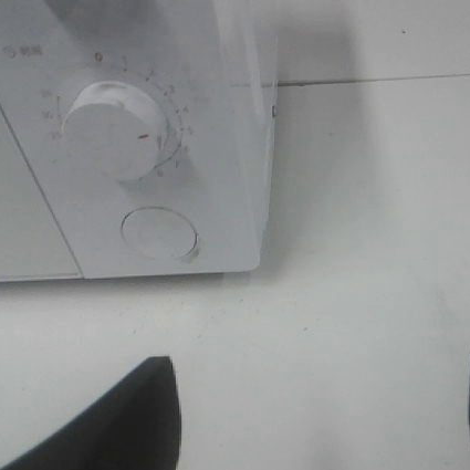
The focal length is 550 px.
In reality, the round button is 37 millimeters wide.
